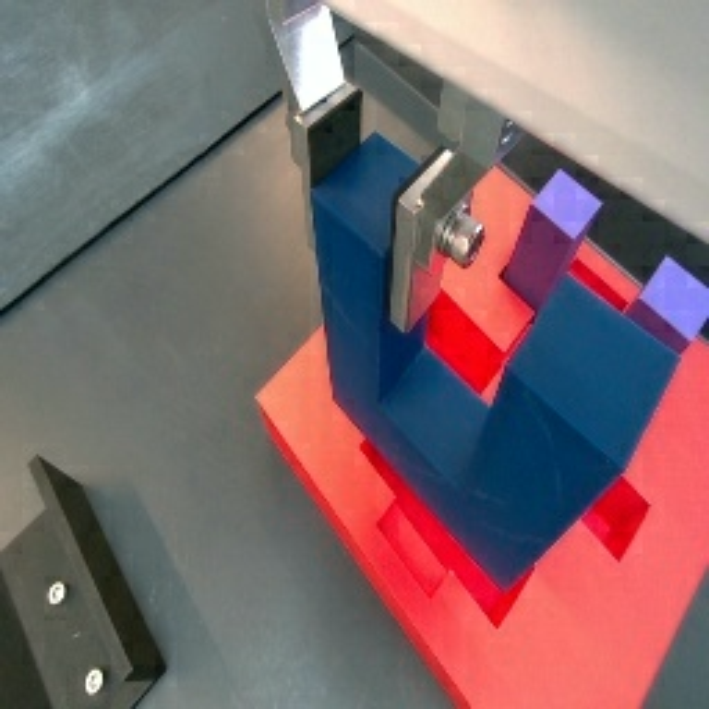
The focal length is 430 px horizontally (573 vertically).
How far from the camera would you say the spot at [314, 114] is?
around 12.5 centimeters
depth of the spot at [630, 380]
around 10.1 centimeters
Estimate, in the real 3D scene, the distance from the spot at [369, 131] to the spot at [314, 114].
around 32.9 centimeters
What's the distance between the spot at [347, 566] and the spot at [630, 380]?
around 22.1 centimeters
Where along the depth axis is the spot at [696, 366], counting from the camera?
around 27.3 centimeters
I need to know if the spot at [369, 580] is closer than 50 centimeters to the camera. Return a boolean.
true
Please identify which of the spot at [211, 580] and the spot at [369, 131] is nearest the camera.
the spot at [211, 580]
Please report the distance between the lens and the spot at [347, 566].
around 28.6 centimeters
